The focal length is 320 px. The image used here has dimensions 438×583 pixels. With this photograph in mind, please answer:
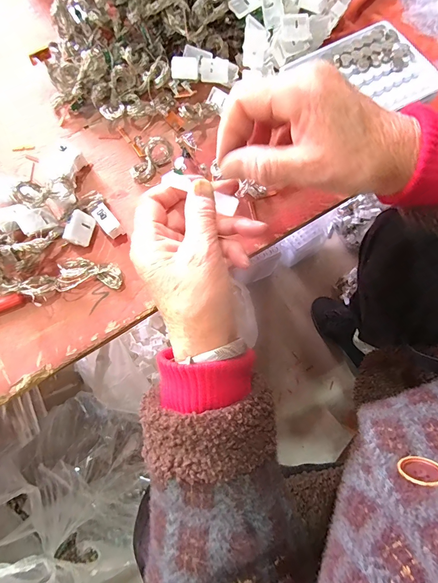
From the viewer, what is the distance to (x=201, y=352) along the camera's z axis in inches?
7.62

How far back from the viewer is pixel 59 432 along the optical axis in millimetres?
657

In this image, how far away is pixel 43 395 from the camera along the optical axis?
485 millimetres

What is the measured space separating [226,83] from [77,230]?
0.209 m

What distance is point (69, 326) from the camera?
0.855ft

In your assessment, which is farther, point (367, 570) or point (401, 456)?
point (401, 456)

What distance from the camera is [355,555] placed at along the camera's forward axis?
17.0 cm

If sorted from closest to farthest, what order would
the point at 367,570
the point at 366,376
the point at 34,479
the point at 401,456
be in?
the point at 367,570, the point at 401,456, the point at 366,376, the point at 34,479

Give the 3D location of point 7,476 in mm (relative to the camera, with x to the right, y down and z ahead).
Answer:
(-327, 286, 490)

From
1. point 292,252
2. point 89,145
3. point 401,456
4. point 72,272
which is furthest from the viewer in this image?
point 292,252

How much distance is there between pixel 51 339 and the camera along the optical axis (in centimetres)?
25.6

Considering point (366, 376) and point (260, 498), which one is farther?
point (366, 376)

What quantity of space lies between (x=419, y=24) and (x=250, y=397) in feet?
1.499

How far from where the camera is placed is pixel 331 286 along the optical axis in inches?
32.13

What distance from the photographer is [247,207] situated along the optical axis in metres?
0.292

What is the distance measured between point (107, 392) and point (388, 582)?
15.77 inches

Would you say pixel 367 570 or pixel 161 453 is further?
pixel 161 453

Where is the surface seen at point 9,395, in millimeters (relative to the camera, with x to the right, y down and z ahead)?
(-163, 81, 246)

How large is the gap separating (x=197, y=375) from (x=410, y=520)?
0.418 feet

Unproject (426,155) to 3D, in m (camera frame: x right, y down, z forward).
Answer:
(0.120, -0.079, 0.184)

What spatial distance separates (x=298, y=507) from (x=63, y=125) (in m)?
0.434

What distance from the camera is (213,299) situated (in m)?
0.191

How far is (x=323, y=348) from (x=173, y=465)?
2.150 ft
